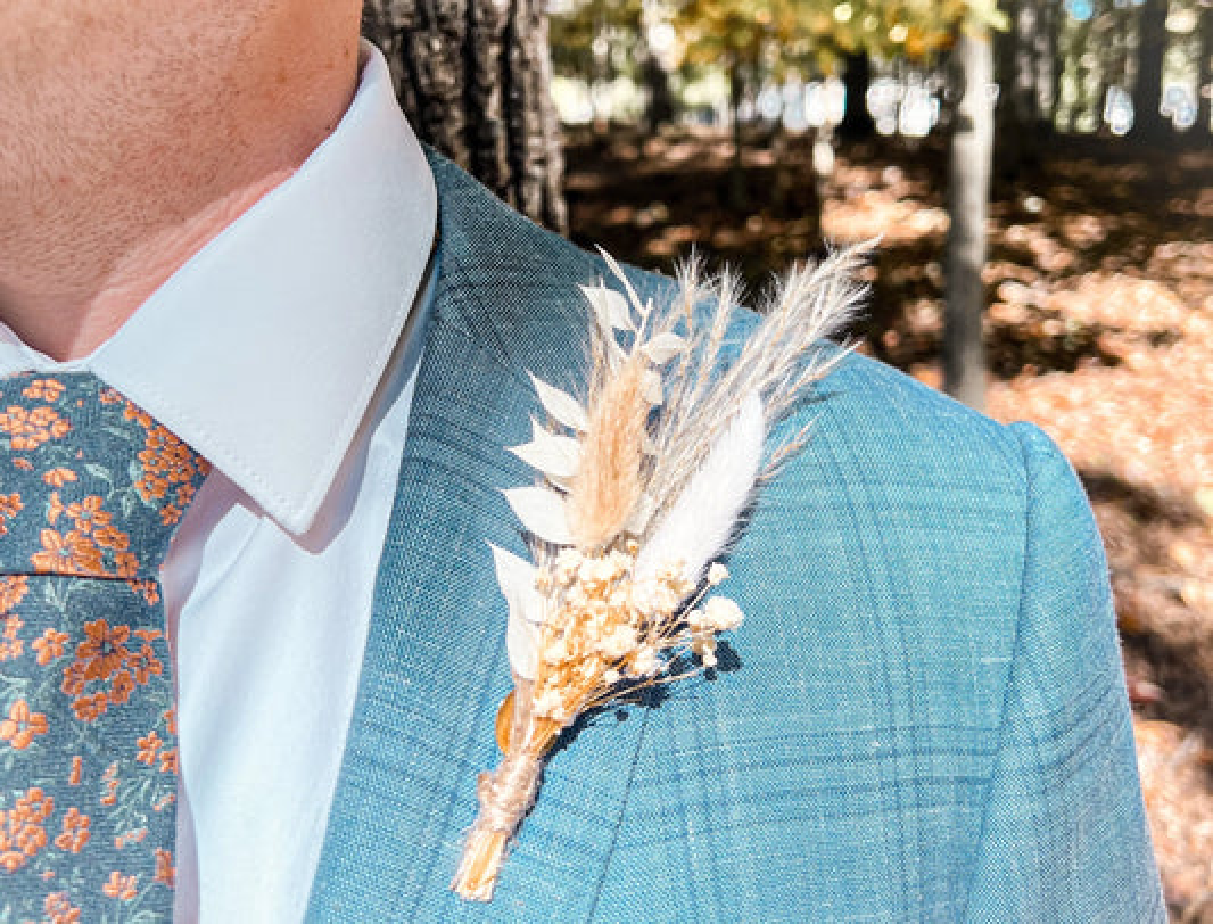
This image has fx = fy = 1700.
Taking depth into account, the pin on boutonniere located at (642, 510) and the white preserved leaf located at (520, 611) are 0.03 m apart.
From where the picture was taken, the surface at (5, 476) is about 0.33 m away.
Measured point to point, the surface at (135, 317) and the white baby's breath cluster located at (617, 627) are 0.12 m apart.
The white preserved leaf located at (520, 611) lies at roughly 0.34 m from the camera.
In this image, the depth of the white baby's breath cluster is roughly 0.34 m.
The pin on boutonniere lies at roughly 0.35 m from the camera.
